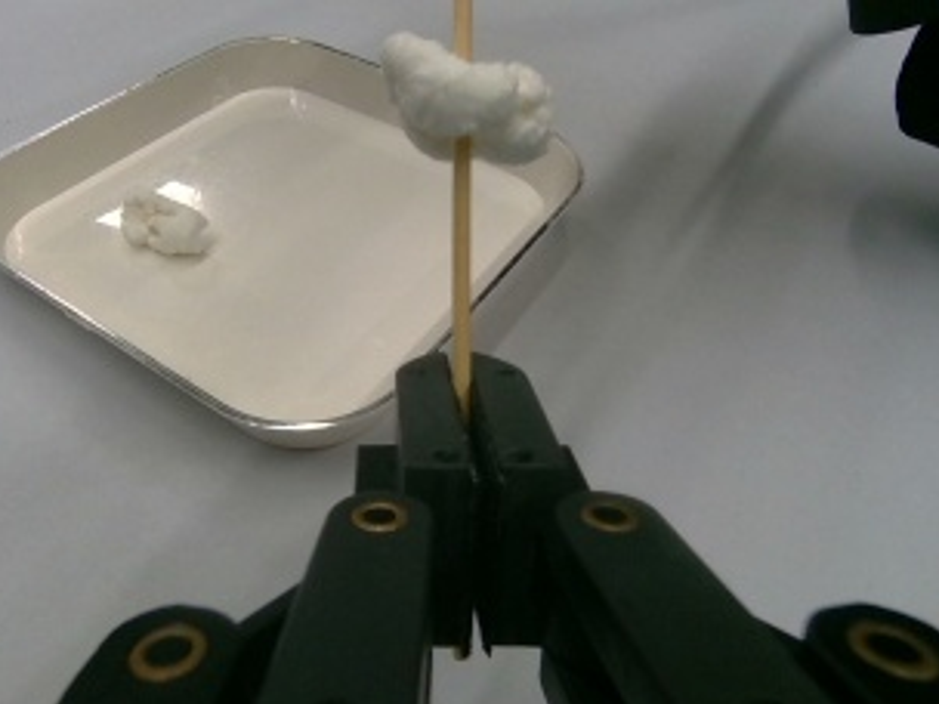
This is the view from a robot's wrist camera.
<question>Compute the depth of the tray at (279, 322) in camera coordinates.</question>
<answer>18.7 cm.</answer>
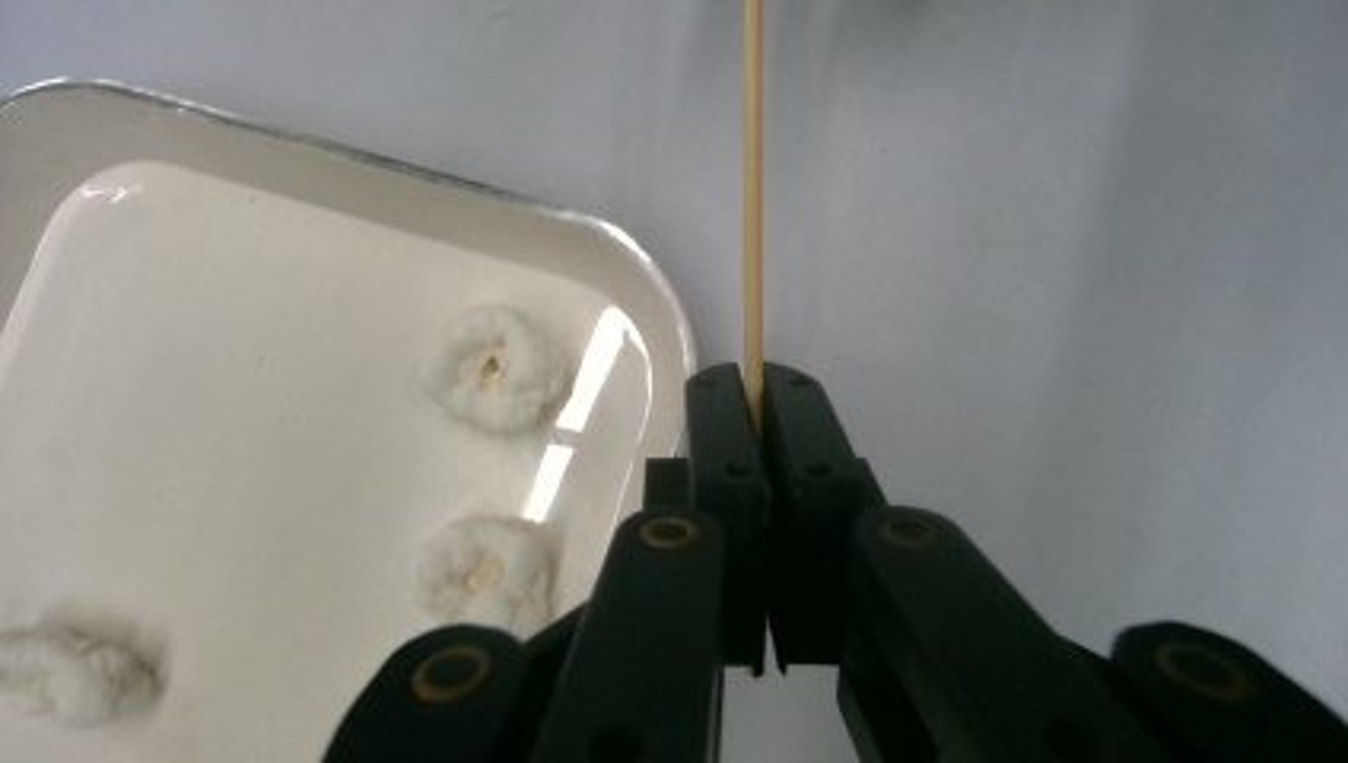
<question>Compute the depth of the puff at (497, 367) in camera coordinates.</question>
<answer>12.7 cm.</answer>
